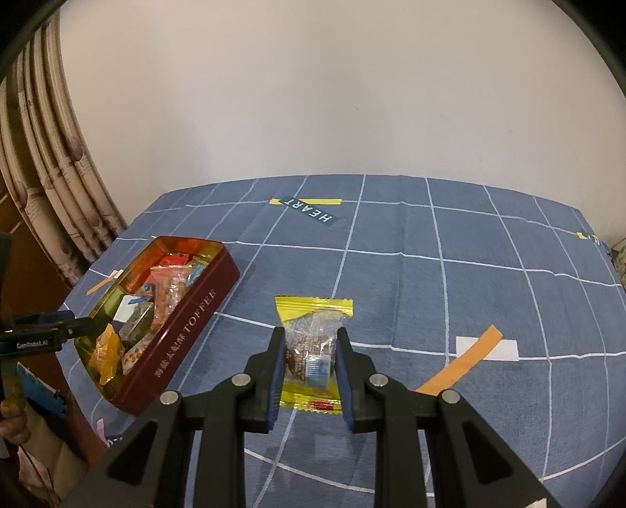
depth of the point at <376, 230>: 32.5 centimeters.
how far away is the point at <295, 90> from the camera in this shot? 37.1 centimeters.
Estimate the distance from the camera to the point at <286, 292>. 27.6 centimeters.
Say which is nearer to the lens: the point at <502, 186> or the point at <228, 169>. The point at <502, 186>.
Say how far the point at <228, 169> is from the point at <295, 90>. 27.3 centimeters.
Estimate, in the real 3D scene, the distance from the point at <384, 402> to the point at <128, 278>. 39.7 centimeters.
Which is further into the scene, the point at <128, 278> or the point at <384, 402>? The point at <128, 278>.
